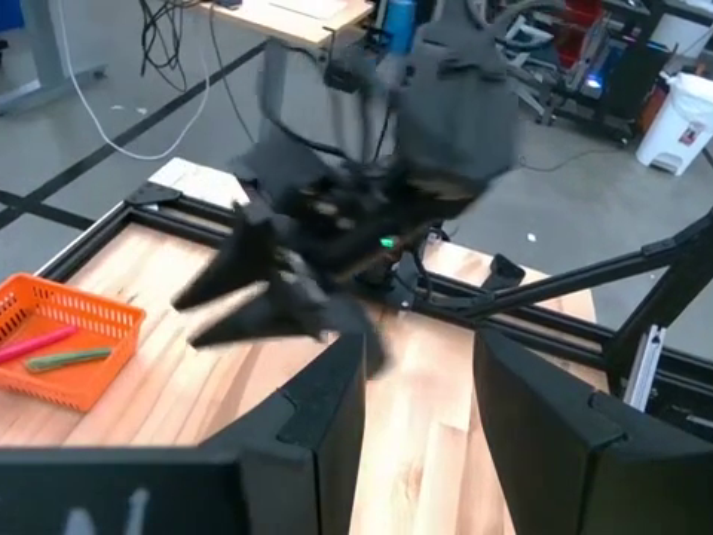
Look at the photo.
Of the orange bin at 42,341 and pixel 39,58, which lies nearer to the camera? The orange bin at 42,341.
Which one is more distant from the lens: pixel 617,179 or pixel 522,275? Pixel 617,179.
Pixel 695,36 is it farther from camera than pixel 144,158? Yes.
depth of pixel 400,384 60 centimetres.
Say how far the orange bin at 42,341 is from pixel 522,275. 66 centimetres.
What's the camera depth reading for pixel 438,275? 74 centimetres.
